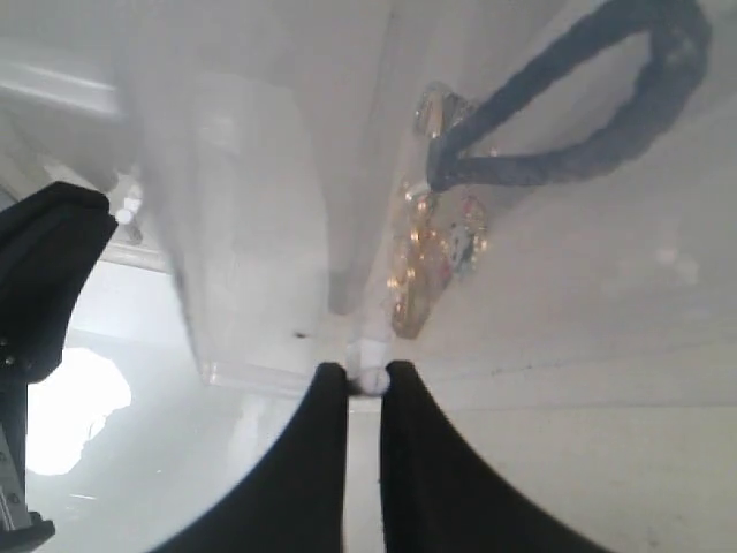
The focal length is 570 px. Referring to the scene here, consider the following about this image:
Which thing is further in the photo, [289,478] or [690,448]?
[690,448]

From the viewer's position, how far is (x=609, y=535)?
19.7 centimetres

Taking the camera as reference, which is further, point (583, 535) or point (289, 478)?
point (583, 535)

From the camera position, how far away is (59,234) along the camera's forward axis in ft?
0.621

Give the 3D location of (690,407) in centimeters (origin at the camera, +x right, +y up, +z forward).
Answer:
(10.0, -4.8, 17.8)

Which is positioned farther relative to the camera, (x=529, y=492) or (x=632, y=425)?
(x=529, y=492)

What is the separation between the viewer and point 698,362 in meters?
0.180

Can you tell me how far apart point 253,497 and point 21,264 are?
156mm

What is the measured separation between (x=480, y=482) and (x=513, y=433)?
0.216 m

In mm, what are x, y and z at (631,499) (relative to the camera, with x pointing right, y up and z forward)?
(89, -82, 192)

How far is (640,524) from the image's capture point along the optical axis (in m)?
0.185

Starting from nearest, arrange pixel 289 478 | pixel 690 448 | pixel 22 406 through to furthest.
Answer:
pixel 289 478, pixel 690 448, pixel 22 406

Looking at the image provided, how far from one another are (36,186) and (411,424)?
178mm

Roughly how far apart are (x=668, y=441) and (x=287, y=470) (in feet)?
0.503

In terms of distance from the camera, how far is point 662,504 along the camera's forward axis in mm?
178

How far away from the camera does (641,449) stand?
19.3cm

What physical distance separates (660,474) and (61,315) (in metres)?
0.215

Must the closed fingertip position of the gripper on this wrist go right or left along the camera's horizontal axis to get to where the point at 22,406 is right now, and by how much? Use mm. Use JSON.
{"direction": "left", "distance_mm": 130}

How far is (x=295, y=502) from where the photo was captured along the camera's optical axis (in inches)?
2.72

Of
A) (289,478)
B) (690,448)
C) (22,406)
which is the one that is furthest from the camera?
(22,406)

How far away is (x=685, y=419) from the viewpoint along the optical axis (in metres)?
0.178

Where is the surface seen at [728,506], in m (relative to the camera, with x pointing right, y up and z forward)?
(0.099, -0.069, 0.156)

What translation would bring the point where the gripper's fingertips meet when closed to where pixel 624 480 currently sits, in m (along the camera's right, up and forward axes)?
(0.089, -0.046, 0.077)

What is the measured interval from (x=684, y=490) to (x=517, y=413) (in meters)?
0.105

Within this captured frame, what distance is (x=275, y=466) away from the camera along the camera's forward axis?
0.258 ft

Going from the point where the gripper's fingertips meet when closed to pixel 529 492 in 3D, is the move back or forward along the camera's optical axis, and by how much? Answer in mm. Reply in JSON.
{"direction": "forward", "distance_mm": 131}

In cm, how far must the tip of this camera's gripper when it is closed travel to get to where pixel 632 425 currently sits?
12.6
